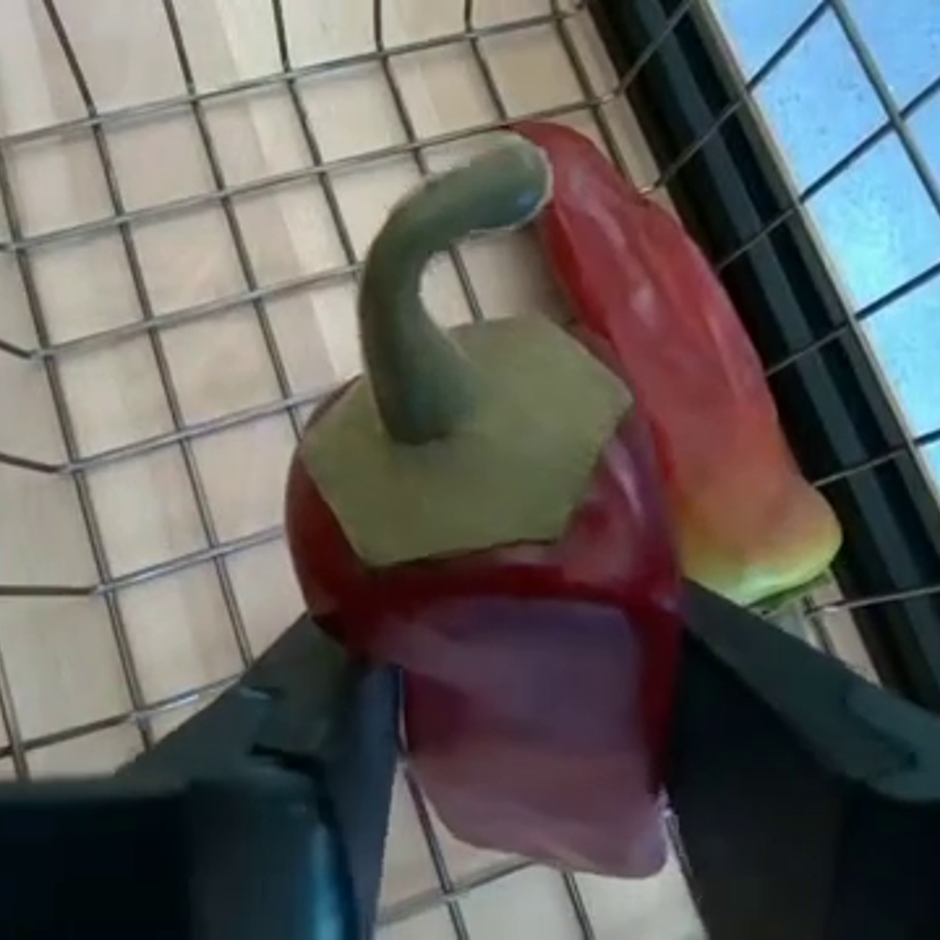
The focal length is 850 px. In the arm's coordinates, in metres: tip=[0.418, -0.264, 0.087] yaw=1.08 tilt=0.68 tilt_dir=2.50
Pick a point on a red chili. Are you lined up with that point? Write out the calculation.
Red chili: pixel (547, 523)
Where the gripper would land if lowered straight down: (507, 615)
Error right in the picture ≈ -0.004 m
Error up in the picture ≈ 0.003 m
Picture right, in the arm's axes = (cos(yaw), sin(yaw)) = (cos(1.08), sin(1.08)) = (0.471, 0.882)
Picture up, in the arm's axes = (-sin(yaw), cos(yaw)) = (-0.882, 0.471)
Move = error right · picture right + error up · picture up = -0.004 · (0.471, 0.882) + 0.003 · (-0.882, 0.471) = (-0.005, -0.002) m
New position = tip + move = (0.418, -0.264) + (-0.005, -0.002) = (0.413, -0.266) m
Distance to move = √((-0.005)² + (-0.002)²) = 0.005 m
Lined up (within 0.02 m)? 0.005 < 0.02, so yes
